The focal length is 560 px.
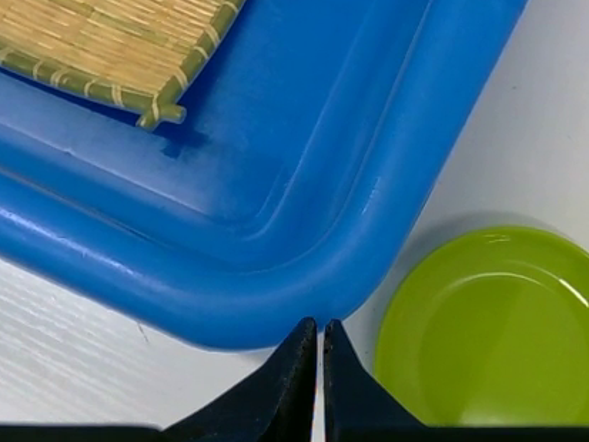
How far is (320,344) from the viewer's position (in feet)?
0.443

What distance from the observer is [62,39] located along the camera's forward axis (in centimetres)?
30.3

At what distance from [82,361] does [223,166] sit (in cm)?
12.3

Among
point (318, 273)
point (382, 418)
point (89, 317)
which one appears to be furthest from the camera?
point (89, 317)

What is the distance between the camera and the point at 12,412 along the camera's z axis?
280mm

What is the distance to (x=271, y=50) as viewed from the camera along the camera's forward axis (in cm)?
31.8

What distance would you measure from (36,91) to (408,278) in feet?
0.715

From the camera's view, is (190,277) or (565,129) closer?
(190,277)

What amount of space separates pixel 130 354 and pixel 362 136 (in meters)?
0.167

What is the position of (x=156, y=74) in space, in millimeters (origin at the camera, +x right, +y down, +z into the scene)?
(-69, -73, 293)

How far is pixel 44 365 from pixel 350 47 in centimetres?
23.3

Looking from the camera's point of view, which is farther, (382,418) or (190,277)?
(190,277)

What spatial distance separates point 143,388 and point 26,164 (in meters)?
0.130

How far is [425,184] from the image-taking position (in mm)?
164

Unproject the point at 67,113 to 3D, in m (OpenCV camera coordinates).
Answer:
(-0.118, -0.056, 0.307)

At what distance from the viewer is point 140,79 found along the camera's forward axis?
291 millimetres

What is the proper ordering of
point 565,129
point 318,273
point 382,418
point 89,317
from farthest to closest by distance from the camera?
point 565,129, point 89,317, point 318,273, point 382,418

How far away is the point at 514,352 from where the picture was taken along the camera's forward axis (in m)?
0.292

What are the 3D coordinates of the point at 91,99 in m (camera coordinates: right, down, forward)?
(-0.100, -0.060, 0.291)

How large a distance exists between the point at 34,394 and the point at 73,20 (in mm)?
192

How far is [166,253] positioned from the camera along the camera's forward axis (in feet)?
0.527

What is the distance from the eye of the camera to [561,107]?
1.061ft
